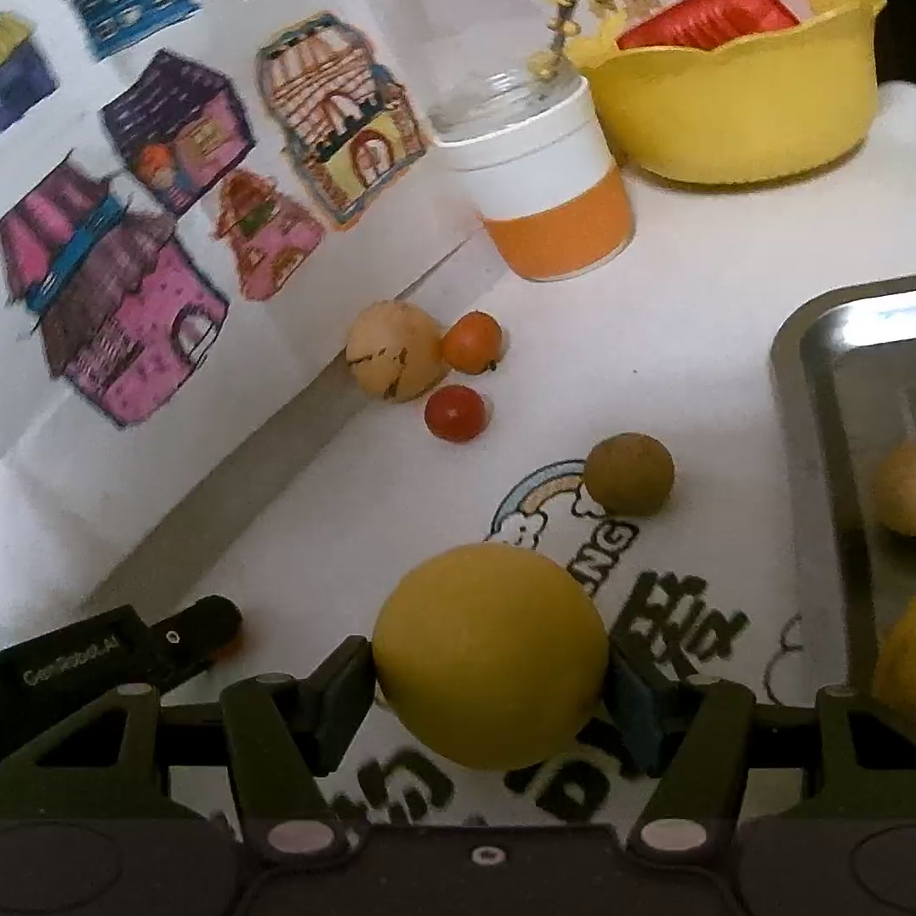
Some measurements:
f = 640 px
Operator: How far away from the viewer does the brown round fruit seen at (628, 474) sit, in inches? Digits only.
Robot: 7.7
Operator: 0.5 inches wide hole, the brown round fruit seen at (628, 474) pass or not
Reply YES or NO.
Robot: NO
Operator: Find the real distance, not the image one, between the yellow bowl seen at (737, 110) and the orange-and-white cup seen at (550, 196). (Unit: inches) Digits only.
Robot: 4.3
Operator: Can you see whether the red tomato seen at (454, 414) or the round yellow fruit seen at (488, 638) is farther from the camera?
Robot: red tomato
Operator: With the gripper opened to 1.8 inches, will the orange tomato seen at (474, 342) fit between the fingers? Reply YES or NO.
Robot: YES
Operator: the red tomato seen at (454, 414), width
(Unit: inches) Digits only.
Robot: 1.1
